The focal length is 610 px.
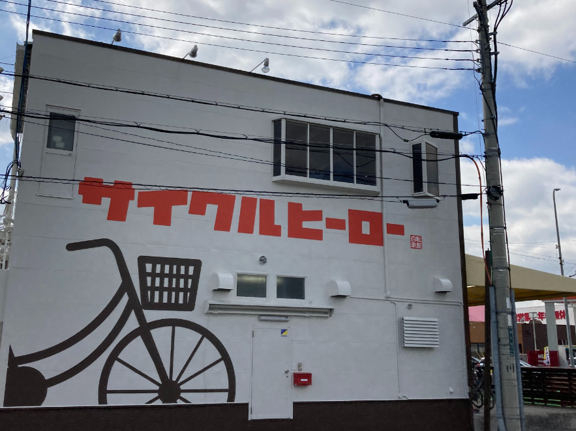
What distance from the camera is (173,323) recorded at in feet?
42.0

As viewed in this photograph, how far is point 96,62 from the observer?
13.1m

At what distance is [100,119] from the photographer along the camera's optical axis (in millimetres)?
12943

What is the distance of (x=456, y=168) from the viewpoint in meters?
16.7

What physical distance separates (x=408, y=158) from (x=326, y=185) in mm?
2660

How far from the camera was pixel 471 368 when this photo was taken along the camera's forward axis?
1576 centimetres

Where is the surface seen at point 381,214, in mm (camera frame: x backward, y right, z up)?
(-15501, 2401, 27)

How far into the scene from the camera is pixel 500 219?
48.0 ft

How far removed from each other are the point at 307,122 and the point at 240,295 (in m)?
4.62

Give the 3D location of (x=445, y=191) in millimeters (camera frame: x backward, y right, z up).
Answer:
(-16475, 4275, 667)

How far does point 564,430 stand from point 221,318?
9.98 meters

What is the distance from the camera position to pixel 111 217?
12.7 metres

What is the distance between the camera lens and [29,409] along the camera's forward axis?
1132 centimetres

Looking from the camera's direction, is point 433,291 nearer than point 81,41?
No

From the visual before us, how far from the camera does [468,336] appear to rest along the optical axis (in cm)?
1579

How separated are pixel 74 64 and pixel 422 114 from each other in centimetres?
910

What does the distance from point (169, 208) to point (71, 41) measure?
13.5 feet

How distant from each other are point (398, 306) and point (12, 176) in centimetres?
931

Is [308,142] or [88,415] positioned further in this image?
[308,142]

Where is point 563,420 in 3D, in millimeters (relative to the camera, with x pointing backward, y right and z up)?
(-16476, 7442, -5542)

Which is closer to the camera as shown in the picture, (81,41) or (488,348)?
(81,41)
